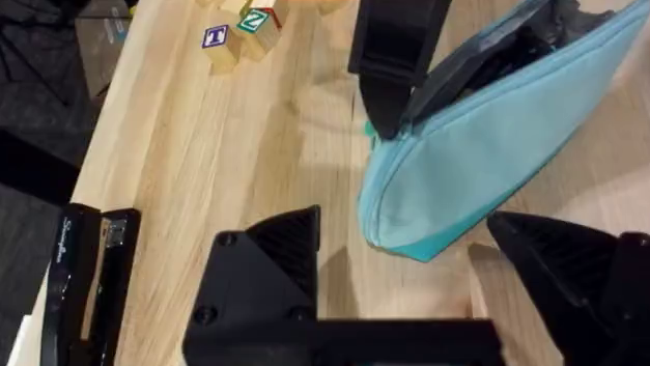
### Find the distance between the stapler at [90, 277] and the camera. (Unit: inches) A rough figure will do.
About 13 inches

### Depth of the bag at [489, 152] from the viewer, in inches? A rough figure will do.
About 9 inches

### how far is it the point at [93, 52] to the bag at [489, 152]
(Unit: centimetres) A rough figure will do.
About 216 centimetres

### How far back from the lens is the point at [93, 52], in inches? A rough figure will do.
About 74 inches

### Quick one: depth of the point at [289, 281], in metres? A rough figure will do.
About 0.12 metres

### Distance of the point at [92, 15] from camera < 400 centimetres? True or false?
True

